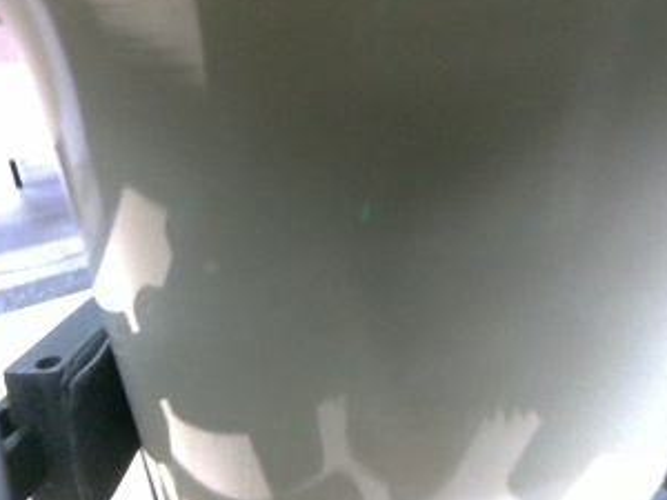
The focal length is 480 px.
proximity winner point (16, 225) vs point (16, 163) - point (16, 225)
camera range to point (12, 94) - 115 cm
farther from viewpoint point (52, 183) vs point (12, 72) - point (52, 183)
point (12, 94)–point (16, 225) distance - 63 cm
